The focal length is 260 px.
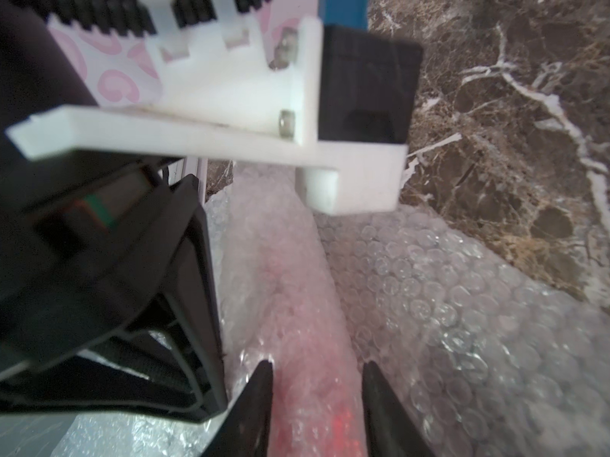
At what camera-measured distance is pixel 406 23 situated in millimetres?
245

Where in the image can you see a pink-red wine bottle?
[309,336]

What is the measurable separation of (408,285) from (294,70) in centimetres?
12.3

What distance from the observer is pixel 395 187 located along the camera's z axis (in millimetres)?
70

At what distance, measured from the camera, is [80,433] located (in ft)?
0.74

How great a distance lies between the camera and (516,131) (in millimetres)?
147

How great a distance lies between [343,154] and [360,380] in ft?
0.34

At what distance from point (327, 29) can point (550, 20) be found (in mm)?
219

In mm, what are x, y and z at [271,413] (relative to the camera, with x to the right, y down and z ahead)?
(-12, 63, 93)

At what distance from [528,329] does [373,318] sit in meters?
0.07

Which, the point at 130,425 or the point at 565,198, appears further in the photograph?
the point at 130,425

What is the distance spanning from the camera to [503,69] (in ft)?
0.56

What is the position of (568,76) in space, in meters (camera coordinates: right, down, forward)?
(0.157, -0.084, 0.145)

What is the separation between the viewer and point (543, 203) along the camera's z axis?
0.13 meters

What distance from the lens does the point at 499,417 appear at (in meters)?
0.10

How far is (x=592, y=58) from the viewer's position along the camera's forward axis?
14.3 cm

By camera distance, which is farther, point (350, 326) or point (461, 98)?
point (461, 98)

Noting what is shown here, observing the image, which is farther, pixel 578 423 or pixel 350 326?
pixel 350 326
